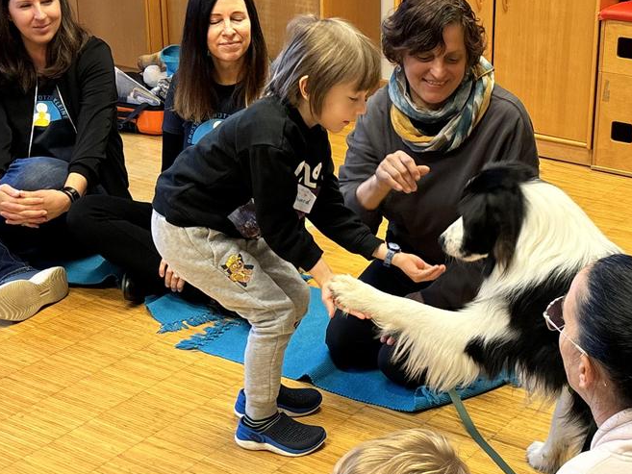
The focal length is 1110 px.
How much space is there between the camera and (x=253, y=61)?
3074 mm

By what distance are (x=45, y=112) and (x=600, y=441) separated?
240 cm

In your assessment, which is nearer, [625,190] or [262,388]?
[262,388]

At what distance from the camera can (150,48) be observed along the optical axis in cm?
549

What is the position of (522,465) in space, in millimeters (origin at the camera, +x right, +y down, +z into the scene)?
(462, 512, 2445)

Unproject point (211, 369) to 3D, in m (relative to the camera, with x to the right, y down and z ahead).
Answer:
(-0.27, 0.35, 2.91)

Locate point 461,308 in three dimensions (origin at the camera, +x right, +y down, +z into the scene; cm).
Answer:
(35, 17, 264)

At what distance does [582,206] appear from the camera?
3903mm

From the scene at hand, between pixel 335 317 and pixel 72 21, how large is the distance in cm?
130

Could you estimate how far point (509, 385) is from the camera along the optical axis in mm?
2811

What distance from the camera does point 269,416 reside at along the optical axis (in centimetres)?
253

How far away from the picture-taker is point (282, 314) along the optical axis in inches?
98.5

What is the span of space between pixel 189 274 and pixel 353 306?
40cm

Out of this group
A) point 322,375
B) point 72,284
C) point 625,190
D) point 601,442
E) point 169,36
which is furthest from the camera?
point 169,36

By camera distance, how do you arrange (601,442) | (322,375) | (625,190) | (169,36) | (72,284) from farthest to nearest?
(169,36) > (625,190) > (72,284) > (322,375) > (601,442)

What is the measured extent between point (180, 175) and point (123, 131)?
7.67ft

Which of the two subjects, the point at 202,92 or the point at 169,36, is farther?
the point at 169,36

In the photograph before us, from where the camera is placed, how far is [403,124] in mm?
2704

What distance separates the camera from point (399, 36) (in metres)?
2.55

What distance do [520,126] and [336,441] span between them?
87cm

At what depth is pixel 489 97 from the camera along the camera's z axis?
2.64 metres

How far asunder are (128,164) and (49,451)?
6.51ft
